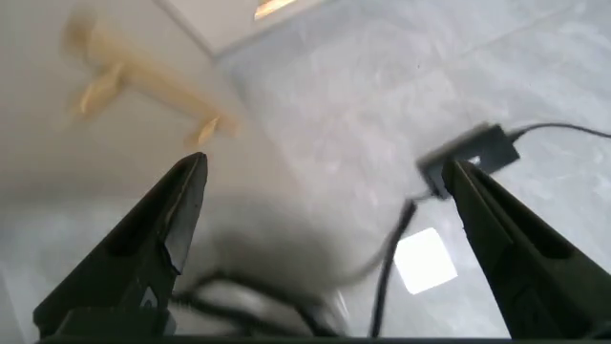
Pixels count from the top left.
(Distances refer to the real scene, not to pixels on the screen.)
Q: What distance is there between the spot at (430, 39) and the spot at (276, 209)? No need to be exact.
A: ~59 centimetres
Q: what is distance between the spot at (393, 32) and the spot at (563, 100)
No need to be exact.
A: Looks like 44 centimetres.
Q: Could you estimate how far the spot at (495, 51) is from the camera? No need to be exact.
A: The camera is 77 centimetres from the spot at (495, 51).
Q: Any idea how far the spot at (589, 132) is from the spot at (495, 51)? No need to be exact.
A: 30 centimetres
Q: In this picture, how far from the camera is the spot at (581, 198)? No need to be exact.
A: Roughly 76 centimetres from the viewpoint.
Q: distance from camera to the spot at (589, 132)? No need to be exact.
A: Looks like 75 centimetres.
Q: What's the z-distance of the spot at (563, 100) from the camera? No need to be exact.
A: Its depth is about 76 centimetres.
Q: Please report the distance between the lens and the spot at (430, 39). No need to be exact.
A: Close to 79 centimetres.
